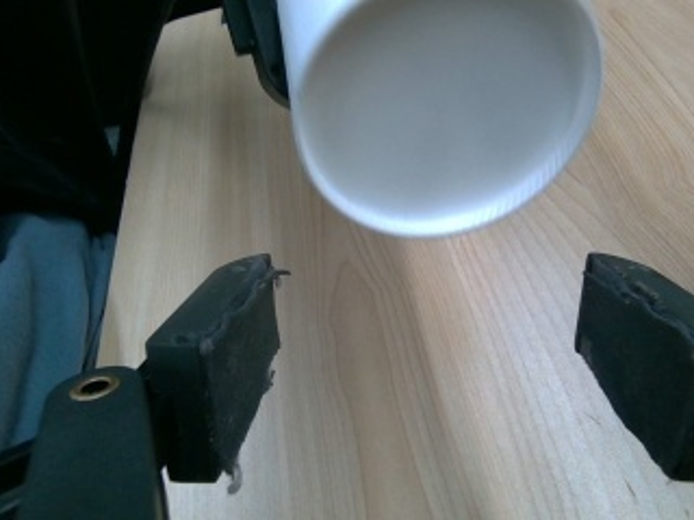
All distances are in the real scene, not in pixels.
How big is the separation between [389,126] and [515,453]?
0.14 m

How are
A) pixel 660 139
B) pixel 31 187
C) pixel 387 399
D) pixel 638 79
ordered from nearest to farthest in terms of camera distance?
pixel 387 399
pixel 660 139
pixel 638 79
pixel 31 187

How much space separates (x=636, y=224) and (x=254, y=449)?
0.659 ft

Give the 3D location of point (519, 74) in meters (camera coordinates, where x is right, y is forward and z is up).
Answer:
(0.034, 0.089, 0.036)

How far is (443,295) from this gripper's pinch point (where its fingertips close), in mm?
109

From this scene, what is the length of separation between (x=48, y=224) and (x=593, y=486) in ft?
1.04

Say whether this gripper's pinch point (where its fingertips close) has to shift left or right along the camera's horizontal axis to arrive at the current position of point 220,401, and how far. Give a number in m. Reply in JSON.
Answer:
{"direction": "left", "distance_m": 0.038}

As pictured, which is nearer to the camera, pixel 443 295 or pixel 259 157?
pixel 443 295

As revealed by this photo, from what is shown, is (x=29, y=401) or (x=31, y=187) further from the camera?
(x=31, y=187)

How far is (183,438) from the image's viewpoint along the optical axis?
7.1cm

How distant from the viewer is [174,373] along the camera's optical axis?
0.07m

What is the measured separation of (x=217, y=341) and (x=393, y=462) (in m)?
0.13

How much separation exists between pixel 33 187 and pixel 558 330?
315 millimetres

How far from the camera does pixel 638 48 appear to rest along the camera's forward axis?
28.8 centimetres

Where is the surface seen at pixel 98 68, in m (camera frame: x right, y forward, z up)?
(-0.191, 0.382, 0.149)

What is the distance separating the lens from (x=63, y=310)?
0.781ft

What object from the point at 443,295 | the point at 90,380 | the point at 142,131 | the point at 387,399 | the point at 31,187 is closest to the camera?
the point at 90,380

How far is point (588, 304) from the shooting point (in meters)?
0.09

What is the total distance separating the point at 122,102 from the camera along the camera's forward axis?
15.11 inches

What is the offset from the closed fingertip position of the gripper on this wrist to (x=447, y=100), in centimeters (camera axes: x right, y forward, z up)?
(0.1, -2.0, 3.8)

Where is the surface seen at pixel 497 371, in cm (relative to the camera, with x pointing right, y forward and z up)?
(6.2, 18.9, -4.6)

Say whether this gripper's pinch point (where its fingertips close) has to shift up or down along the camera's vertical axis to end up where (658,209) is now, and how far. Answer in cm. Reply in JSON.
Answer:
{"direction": "up", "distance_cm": 3.1}

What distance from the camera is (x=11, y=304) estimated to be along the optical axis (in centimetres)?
21.7

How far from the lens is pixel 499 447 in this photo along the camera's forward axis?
0.566 feet

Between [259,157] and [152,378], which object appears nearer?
[152,378]

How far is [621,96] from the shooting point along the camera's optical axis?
26.7 cm

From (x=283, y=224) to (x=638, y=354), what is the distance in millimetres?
211
